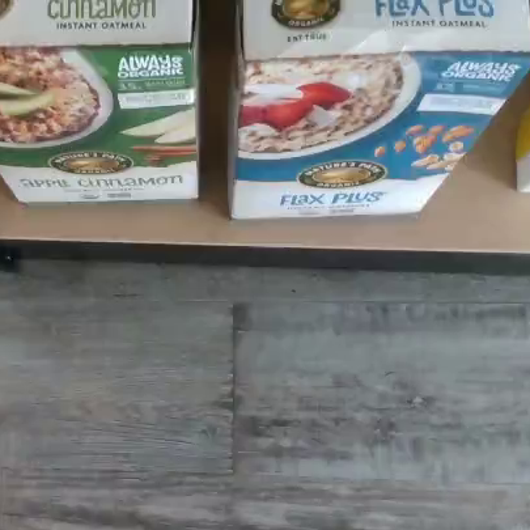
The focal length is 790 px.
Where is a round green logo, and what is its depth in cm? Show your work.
Pixel: (334, 173)
Endpoints: (299, 174), (386, 174)
Size in pixels = 386 - 299 = 87 px
True size ~ 5.0 cm
Depth = focal length * true size / size in pixels = 790 * 5.0 / 87 = 45.4 cm
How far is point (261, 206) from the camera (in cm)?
50.5
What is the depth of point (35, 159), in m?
0.460
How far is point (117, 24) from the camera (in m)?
0.349
